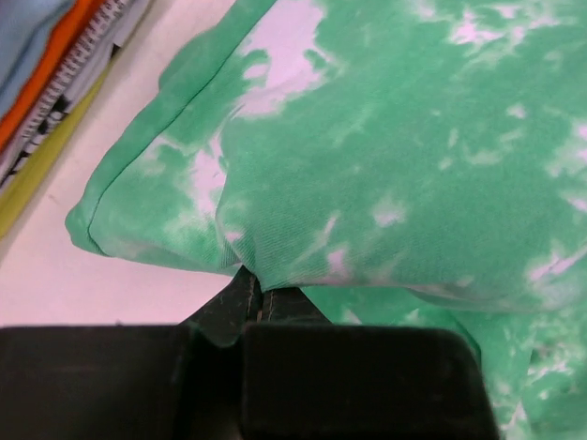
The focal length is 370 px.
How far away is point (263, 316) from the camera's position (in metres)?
0.088

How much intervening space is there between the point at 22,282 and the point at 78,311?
0.062m

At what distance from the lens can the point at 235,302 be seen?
0.310 ft

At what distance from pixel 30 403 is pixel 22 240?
0.367 metres

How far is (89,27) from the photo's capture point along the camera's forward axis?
20.2 centimetres

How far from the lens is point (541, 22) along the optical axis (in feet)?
0.555

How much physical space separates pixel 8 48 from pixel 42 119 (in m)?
0.069

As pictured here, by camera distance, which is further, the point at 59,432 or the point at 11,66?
the point at 11,66

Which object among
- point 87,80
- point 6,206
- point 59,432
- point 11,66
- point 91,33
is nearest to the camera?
point 59,432

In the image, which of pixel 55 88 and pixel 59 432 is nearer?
pixel 59 432

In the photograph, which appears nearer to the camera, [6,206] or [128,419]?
[128,419]

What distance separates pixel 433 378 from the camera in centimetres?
3.2

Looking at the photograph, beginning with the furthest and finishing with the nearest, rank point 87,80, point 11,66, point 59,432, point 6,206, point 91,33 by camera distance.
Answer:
1. point 6,206
2. point 87,80
3. point 91,33
4. point 11,66
5. point 59,432

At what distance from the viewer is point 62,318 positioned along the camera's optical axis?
34.3 cm

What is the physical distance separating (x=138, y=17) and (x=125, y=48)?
28mm

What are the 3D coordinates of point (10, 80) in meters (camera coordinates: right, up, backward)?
(-0.147, 0.073, -0.187)

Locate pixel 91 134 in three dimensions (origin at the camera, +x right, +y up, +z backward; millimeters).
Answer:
(-153, 64, -273)

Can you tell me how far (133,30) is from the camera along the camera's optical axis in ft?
0.789

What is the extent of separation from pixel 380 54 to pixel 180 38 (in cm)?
13.7

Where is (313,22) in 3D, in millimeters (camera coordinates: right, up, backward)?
(10, 101, -189)

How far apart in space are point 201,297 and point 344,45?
21.5 centimetres

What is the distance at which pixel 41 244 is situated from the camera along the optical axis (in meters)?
0.319

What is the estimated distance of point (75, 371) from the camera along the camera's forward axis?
3.1cm
